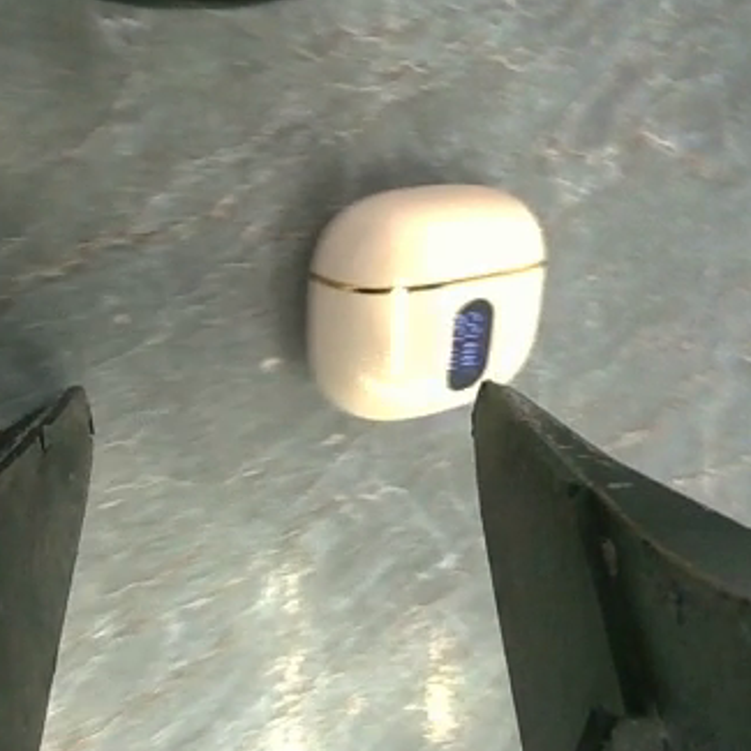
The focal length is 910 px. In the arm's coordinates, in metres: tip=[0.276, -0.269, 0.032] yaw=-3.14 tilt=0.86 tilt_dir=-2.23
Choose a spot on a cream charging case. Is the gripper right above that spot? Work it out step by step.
Cream charging case: pixel (426, 273)
Where the gripper would land: (207, 375)
Error right in the image ≈ 0.032 m
Error up in the image ≈ 0.019 m
Image right, in the arm's axes = (cos(yaw), sin(yaw)) = (cos(-3.14), sin(-3.14)) = (-1.000, -0.002)
Image up, in the arm's axes = (-sin(yaw), cos(yaw)) = (0.002, -1.000)
Move = error right × image right + error up × image up = 0.032 × (-1.000, -0.002) + 0.019 × (0.002, -1.000) = (-0.032, -0.019) m
New position = tip + move = (0.276, -0.269) + (-0.032, -0.019) = (0.244, -0.288) m
Distance to move = √((-0.032)² + (-0.019)²) = 0.037 m
Lined up (within 0.02 m)? 0.037 ≥ 0.02, so no
